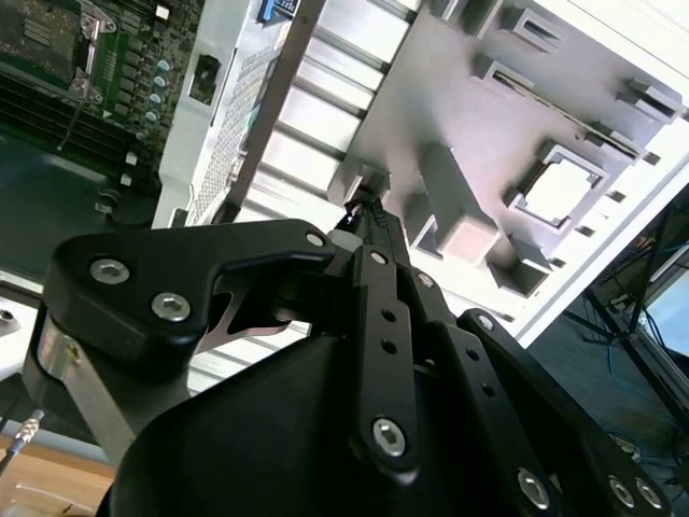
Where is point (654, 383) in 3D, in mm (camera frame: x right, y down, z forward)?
(721, 299, 978)

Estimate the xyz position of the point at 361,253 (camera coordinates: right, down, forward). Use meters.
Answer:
(0.005, 0.000, 0.119)

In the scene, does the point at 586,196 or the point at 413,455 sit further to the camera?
the point at 586,196

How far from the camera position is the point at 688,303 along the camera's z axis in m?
1.297

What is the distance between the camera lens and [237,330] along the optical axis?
105mm

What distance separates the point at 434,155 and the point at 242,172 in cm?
16.1

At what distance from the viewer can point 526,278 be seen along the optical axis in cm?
39.7

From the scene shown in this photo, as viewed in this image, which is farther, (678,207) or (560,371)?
(560,371)

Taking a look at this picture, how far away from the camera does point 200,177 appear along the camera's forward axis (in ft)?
0.712

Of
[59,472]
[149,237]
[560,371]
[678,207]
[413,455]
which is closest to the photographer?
[413,455]

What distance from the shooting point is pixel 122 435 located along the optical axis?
0.216ft

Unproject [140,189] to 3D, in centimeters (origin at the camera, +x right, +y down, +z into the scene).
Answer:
(-17.6, -5.7, 36.8)

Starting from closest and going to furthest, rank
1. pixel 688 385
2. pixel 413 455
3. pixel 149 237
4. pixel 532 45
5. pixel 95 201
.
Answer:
pixel 413 455 < pixel 149 237 < pixel 532 45 < pixel 95 201 < pixel 688 385

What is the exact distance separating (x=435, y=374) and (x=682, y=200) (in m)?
1.520

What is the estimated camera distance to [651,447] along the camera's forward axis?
73.41 inches

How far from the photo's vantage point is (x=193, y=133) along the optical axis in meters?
0.191

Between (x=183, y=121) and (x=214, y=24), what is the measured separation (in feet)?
0.142

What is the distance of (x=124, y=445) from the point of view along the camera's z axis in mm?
65

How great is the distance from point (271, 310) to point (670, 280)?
5.004ft

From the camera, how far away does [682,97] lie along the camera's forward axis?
332 mm

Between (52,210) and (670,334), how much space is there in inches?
66.27

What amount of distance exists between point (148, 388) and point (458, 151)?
13.12 inches

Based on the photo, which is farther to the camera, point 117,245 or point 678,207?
point 678,207
